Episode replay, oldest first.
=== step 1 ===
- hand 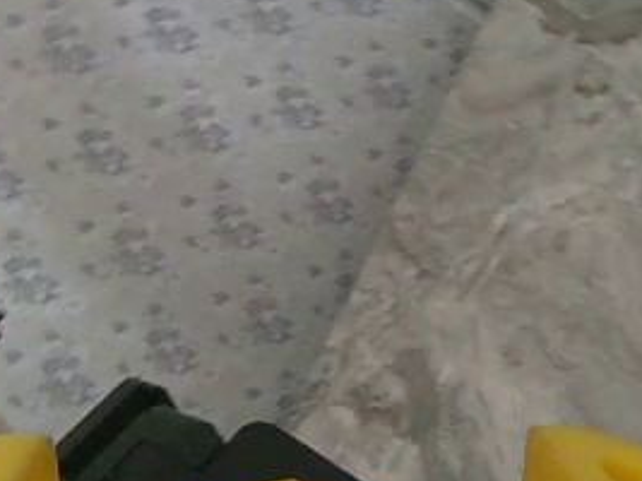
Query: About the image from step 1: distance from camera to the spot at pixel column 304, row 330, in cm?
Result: 83.1 cm
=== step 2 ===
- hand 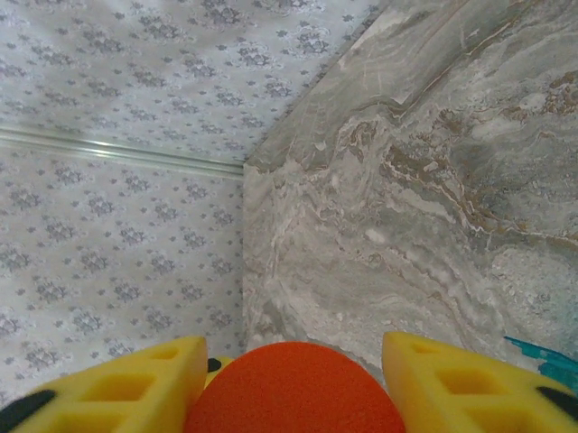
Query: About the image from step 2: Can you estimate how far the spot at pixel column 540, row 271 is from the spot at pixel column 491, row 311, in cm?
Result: 4.7 cm
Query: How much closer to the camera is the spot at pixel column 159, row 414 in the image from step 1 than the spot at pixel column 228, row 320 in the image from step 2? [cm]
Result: 60.4 cm
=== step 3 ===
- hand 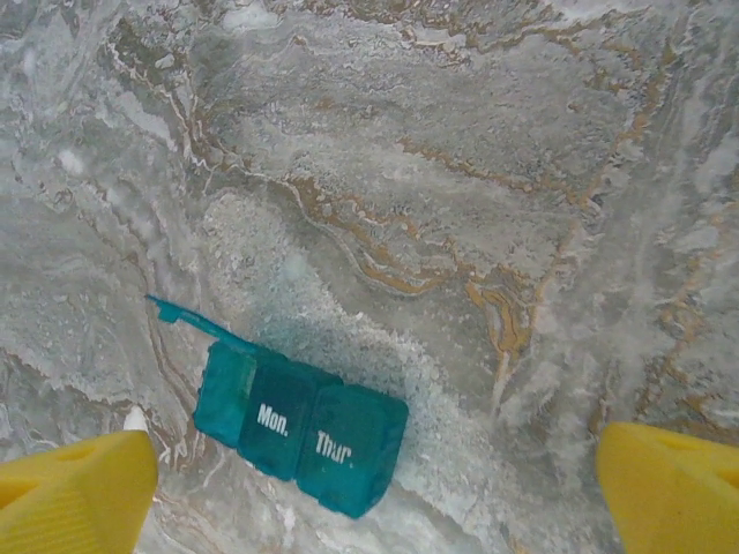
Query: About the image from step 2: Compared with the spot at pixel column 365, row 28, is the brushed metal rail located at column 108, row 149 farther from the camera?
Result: yep
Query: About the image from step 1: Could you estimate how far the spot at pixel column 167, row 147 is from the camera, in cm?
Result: 77.5 cm
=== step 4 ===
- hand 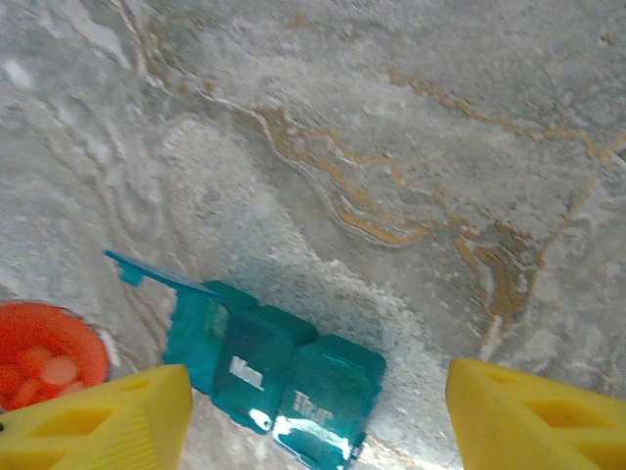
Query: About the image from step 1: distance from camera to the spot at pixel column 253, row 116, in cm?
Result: 79.9 cm
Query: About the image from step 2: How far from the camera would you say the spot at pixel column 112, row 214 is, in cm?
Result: 73.2 cm
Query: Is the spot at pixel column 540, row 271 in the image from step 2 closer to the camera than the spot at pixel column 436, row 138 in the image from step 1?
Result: yep
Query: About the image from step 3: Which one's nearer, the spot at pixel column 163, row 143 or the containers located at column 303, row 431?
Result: the containers located at column 303, row 431
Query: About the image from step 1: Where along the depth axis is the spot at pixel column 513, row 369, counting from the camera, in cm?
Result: 54.9 cm
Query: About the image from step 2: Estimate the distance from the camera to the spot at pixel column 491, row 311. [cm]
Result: 25.7 cm
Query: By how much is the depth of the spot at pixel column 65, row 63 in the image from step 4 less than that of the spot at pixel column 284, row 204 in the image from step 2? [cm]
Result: 38.4 cm
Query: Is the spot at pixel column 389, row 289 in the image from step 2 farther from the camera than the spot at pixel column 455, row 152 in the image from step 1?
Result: nope
